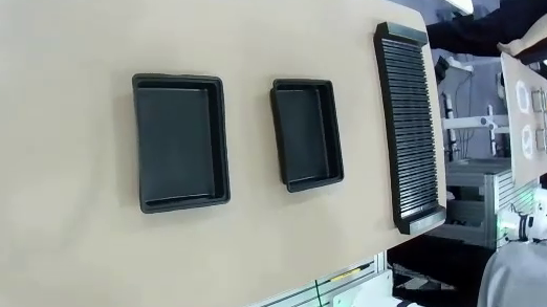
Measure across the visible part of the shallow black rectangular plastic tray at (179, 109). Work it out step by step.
Actual size ≈ 18.9 cm
Edges: (177, 75), (185, 207)
Size in pixels = √((185 − 177)² + (207 − 75)²) = 132 px
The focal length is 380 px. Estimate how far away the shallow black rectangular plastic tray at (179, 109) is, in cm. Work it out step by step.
Distance from the camera = focal length × actual size ÷ size in pixels = 380 × 18.9 ÷ 132 = 54.4 cm
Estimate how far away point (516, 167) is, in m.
1.30
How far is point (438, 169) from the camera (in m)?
0.90
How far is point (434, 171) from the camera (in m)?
0.86
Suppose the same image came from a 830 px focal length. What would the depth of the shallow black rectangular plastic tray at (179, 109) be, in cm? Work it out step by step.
Distance from the camera = focal length × actual size ÷ size in pixels = 830 × 18.9 ÷ 132 = 118.8 cm
